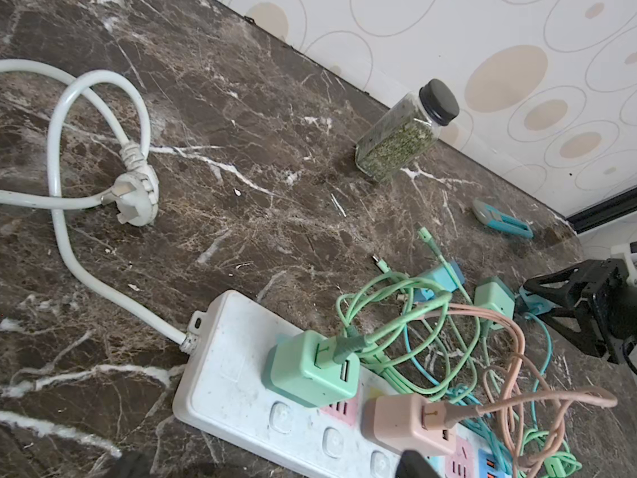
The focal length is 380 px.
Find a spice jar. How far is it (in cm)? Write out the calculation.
Pixel: (404, 133)
Edge pixels: (388, 111), (424, 150)
Span in the image = √((424 − 388)² + (150 − 111)²) = 53 px
True span ≈ 5.3 cm
Depth = focal length × true span ÷ span in the image = 380 × 5.3 ÷ 53 = 38.0 cm
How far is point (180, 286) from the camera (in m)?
0.27
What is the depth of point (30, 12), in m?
0.28
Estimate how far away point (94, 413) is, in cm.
21.0
